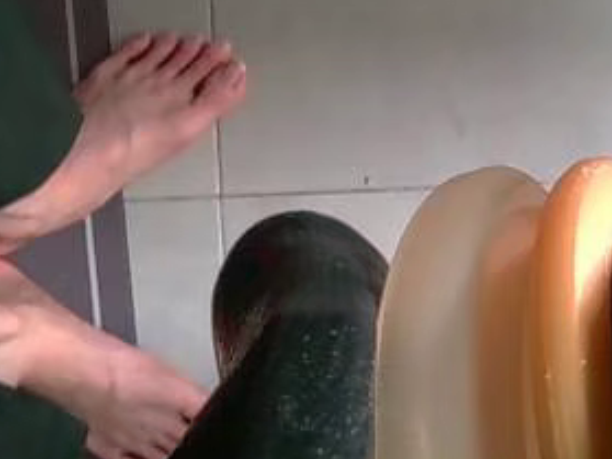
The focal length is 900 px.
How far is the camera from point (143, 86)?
0.657 meters

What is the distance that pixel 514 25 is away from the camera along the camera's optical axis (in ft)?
2.102

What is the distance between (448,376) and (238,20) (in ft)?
2.063

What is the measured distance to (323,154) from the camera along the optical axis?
26.57 inches

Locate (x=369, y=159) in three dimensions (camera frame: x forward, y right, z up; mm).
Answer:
(668, 50, 53)

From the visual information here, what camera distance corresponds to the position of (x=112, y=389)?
2.052ft

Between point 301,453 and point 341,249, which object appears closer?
point 301,453

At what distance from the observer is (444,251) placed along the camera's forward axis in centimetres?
9.1

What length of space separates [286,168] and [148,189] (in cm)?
11.0

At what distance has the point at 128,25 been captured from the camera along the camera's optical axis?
27.39 inches

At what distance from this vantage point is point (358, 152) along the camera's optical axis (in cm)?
67.0

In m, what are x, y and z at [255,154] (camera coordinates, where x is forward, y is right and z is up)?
(0.686, -0.036, 0.056)

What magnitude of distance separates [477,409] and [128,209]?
0.657 meters

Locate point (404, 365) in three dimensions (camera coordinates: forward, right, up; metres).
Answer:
(0.078, 0.009, -0.012)

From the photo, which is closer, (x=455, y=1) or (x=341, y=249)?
(x=341, y=249)

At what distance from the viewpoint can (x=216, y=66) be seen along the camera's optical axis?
66.1cm

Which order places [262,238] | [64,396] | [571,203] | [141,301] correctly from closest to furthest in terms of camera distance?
[571,203] → [262,238] → [64,396] → [141,301]

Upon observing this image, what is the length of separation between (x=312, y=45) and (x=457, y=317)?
606 millimetres

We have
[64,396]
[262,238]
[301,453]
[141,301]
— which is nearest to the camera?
[301,453]

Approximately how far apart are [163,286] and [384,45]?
0.827 feet

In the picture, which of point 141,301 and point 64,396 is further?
point 141,301

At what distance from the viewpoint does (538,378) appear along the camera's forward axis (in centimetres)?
7.1
